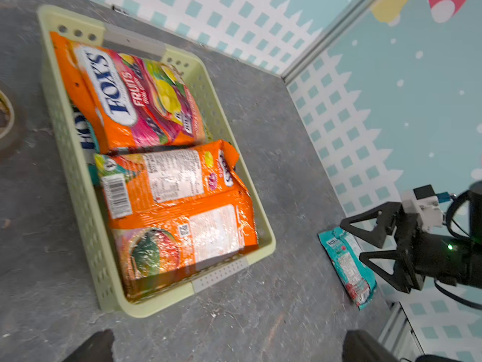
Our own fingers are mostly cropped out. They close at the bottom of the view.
[INFO] the orange candy bag at (x=178, y=196) left/right of gripper: left
[INFO] left/right shift for the pale yellow-green basket at (x=75, y=26): 16.1 centimetres to the left
[INFO] TCP approach distance the pale yellow-green basket at (x=75, y=26): 26.0 centimetres
